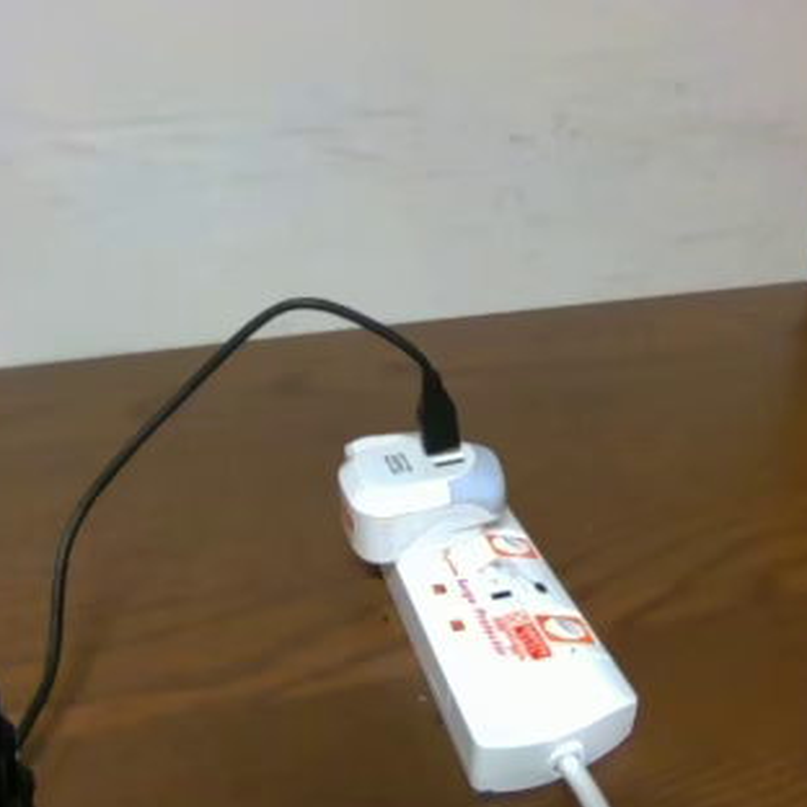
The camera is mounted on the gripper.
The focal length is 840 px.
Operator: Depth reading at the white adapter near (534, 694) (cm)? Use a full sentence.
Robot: The distance from the camera to the white adapter near (534, 694) comes out to 29.0 cm.
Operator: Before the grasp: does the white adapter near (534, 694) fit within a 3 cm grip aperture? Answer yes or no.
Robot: No
